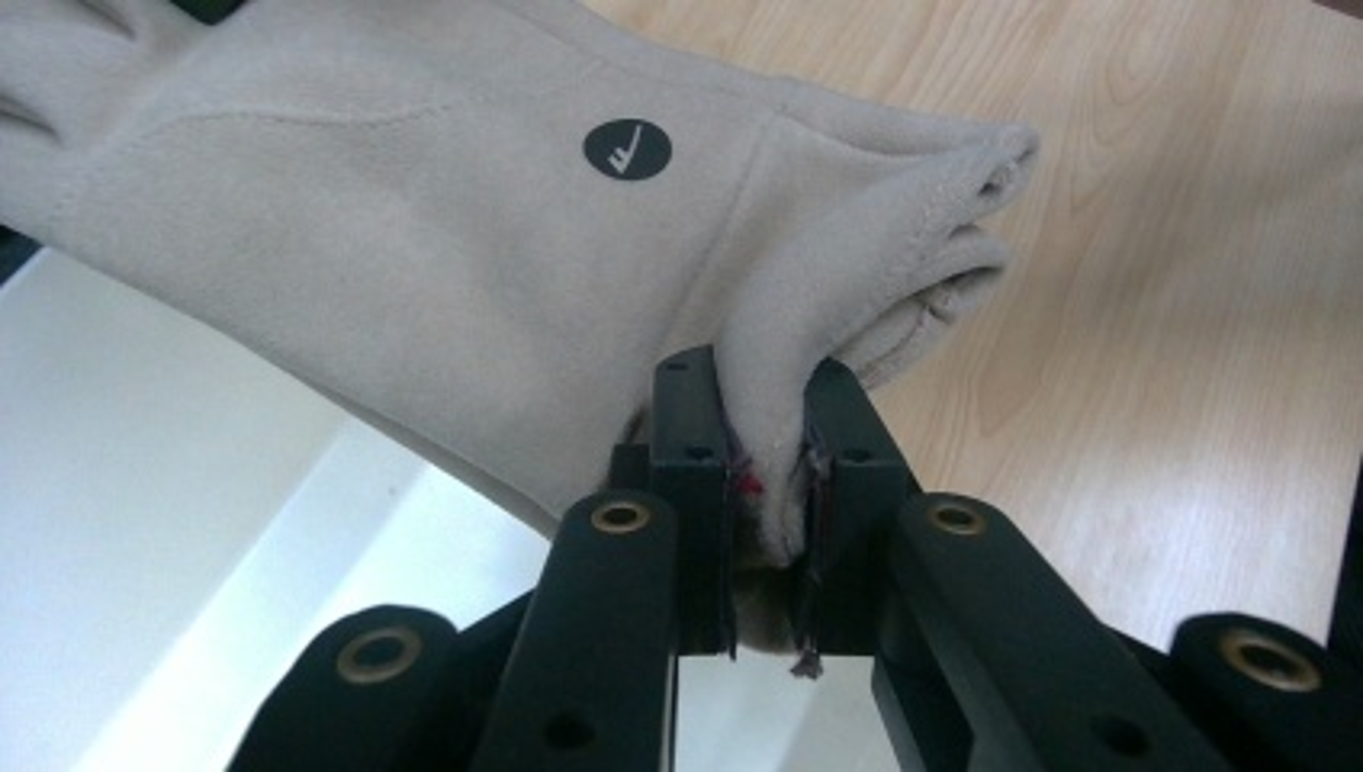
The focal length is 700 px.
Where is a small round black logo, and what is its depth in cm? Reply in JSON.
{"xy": [628, 146], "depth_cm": 14.1}
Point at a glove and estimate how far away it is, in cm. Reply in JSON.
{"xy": [599, 213], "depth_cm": 12.7}
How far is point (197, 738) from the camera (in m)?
0.28
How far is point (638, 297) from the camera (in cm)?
11.5
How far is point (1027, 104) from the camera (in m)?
0.37
